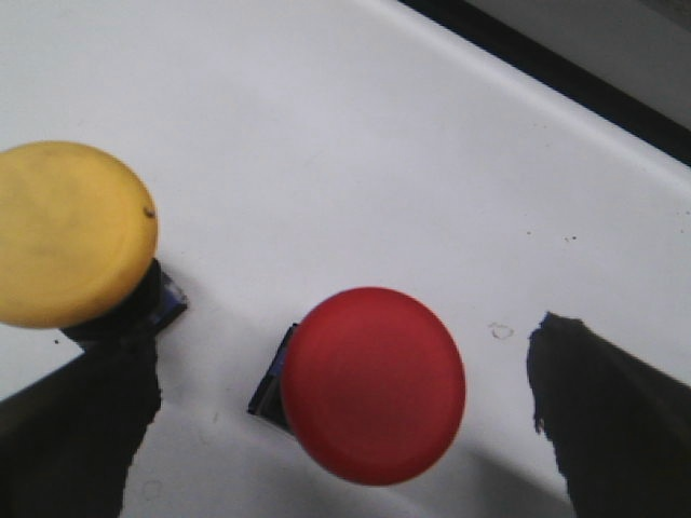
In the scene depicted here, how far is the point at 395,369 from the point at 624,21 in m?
0.182

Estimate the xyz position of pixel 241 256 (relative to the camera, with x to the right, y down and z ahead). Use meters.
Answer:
(-0.036, 0.007, 0.183)

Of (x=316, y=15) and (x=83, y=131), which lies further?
(x=316, y=15)

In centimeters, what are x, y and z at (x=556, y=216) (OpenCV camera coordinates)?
(8.6, -0.8, 21.7)

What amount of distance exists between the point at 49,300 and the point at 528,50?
0.725 feet

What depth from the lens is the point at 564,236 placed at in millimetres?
215

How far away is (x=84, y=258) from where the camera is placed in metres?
0.100

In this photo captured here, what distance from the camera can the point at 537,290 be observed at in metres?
0.204

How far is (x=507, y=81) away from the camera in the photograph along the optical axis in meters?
0.234

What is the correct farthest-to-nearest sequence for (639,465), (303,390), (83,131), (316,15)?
(316,15), (83,131), (303,390), (639,465)

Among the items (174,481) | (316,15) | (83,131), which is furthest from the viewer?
(316,15)

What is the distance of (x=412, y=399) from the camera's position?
10.5 centimetres

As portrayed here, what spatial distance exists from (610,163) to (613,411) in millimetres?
180

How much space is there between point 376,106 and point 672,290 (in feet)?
0.466

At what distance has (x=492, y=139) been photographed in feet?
0.729

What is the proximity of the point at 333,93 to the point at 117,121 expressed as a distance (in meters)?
0.081

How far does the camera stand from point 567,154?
0.228 meters

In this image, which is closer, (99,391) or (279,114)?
(99,391)

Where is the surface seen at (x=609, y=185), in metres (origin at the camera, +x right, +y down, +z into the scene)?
(0.112, -0.021, 0.228)

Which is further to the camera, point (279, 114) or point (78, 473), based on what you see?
point (279, 114)

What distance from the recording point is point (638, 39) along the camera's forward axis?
8.44 inches

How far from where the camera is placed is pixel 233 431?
16.5 cm

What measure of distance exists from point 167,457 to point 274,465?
1.25 inches
